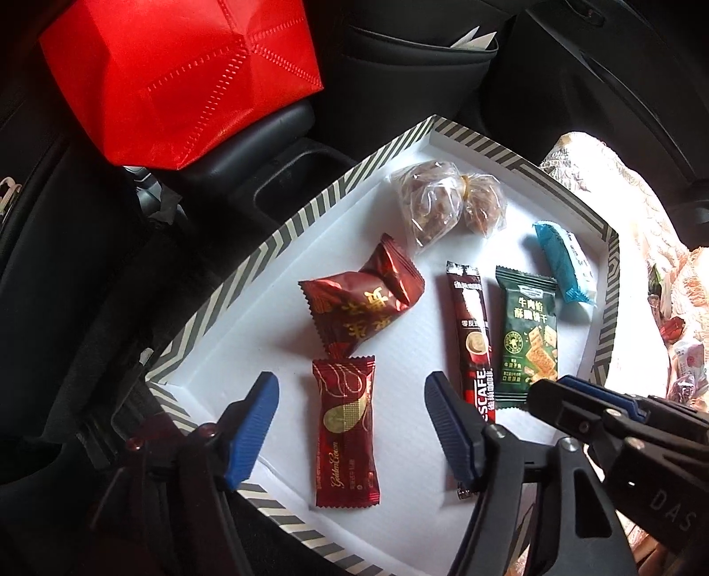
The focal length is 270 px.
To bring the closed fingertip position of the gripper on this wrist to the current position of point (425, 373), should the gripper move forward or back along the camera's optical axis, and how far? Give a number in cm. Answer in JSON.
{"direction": "forward", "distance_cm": 1.9}

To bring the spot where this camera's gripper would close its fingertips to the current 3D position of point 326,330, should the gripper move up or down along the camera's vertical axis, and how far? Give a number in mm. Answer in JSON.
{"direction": "up", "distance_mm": 21}

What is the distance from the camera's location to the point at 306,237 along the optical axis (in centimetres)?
17.6

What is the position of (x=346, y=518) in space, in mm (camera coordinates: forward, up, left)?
(117, -119, 2)

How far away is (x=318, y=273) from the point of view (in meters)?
0.177

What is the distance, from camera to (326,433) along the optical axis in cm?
12.8

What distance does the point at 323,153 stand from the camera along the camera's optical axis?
0.699ft

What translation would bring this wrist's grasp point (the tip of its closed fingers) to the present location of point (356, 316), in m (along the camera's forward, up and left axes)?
(0.007, 0.029, -0.004)

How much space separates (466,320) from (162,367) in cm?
17.9

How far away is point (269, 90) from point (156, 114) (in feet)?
0.248

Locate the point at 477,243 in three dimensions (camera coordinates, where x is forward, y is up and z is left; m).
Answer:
(0.186, 0.046, -0.097)

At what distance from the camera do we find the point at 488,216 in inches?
6.31

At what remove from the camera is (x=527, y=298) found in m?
0.155

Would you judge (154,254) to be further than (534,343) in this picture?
Yes

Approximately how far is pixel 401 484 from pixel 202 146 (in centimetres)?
23.5

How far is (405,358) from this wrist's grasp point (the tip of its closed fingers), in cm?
4.0

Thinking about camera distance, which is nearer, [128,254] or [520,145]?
[128,254]

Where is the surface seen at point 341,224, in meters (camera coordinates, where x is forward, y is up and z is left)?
(0.194, 0.059, 0.005)

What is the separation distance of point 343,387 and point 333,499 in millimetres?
64

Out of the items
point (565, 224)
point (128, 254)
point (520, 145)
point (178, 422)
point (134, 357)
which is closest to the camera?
point (178, 422)

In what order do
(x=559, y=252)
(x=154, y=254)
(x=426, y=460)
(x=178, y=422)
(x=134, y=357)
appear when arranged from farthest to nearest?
(x=134, y=357)
(x=154, y=254)
(x=559, y=252)
(x=426, y=460)
(x=178, y=422)

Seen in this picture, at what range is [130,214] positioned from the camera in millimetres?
254

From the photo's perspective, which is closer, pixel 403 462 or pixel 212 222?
pixel 403 462

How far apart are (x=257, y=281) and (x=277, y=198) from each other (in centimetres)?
7.6

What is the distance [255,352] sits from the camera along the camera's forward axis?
15.7 centimetres

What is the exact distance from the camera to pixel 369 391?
137 mm

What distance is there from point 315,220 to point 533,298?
0.158 meters
